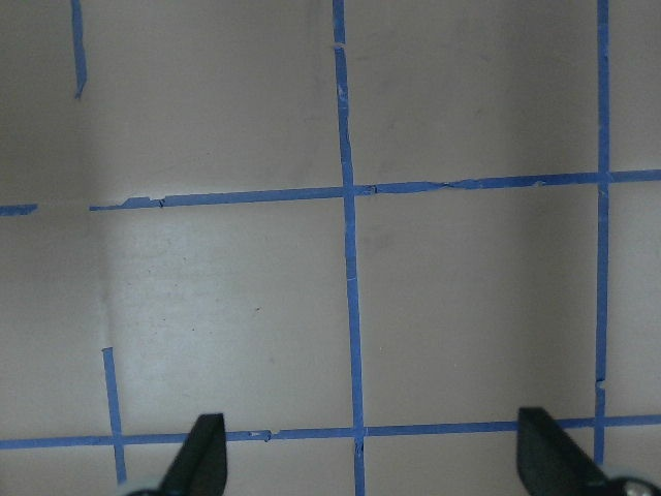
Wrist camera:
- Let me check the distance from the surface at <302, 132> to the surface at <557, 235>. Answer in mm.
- 260 mm
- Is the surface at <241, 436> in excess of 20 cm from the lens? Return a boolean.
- True
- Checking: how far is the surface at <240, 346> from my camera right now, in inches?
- 18.8 in
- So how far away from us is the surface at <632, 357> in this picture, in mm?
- 467 mm
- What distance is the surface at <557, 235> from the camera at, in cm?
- 45.6 cm
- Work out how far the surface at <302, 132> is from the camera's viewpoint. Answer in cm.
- 45.1 cm
